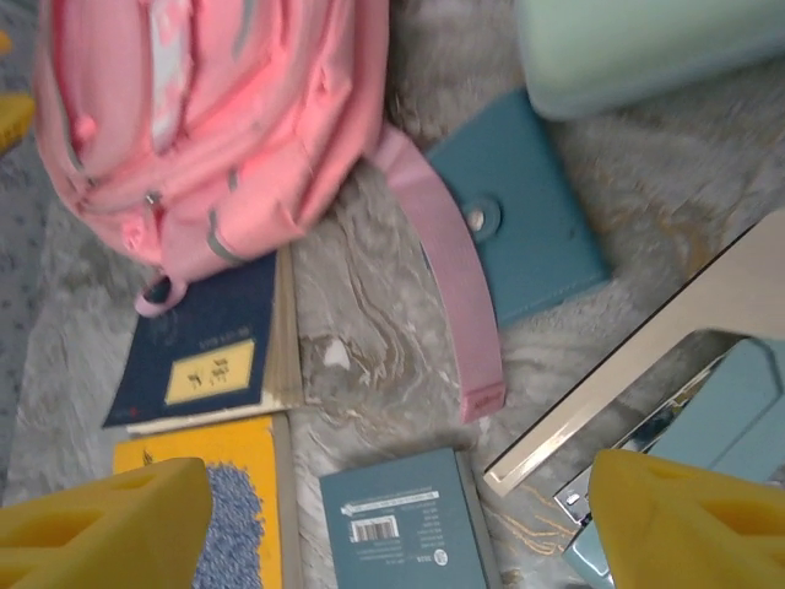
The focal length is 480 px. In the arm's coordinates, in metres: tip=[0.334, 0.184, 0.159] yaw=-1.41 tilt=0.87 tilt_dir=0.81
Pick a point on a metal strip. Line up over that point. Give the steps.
Metal strip: pixel (638, 368)
Going straight down, the gripper lands at: (568, 436)
Error right in the image ≈ 0.027 m
Error up in the image ≈ 0.024 m
Image right, in the arm's axes = (cos(yaw), sin(yaw)) = (cos(-1.41), sin(-1.41)) = (0.160, -0.987)
Image up, in the arm's axes = (-sin(yaw), cos(yaw)) = (0.987, 0.160)
Move = error right · image right + error up · image up = 0.027 · (0.160, -0.987) + 0.024 · (0.987, 0.160) = (0.028, -0.023) m
Target = tip + move = (0.334, 0.184) + (0.028, -0.023) = (0.362, 0.161) m
Distance to move = √(0.028² + (-0.023)²) = 0.036 m
Lined up before moving (within 0.02 m)? 0.036 ≥ 0.02, so no
